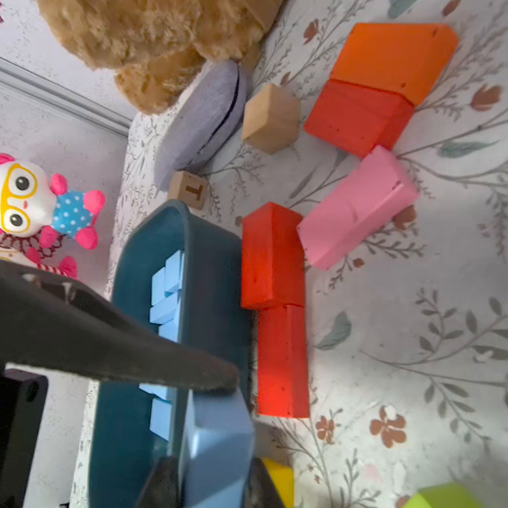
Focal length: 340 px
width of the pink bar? About 3.0 cm.
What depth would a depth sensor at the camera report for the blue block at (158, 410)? It's roughly 32.0 cm from the lens.
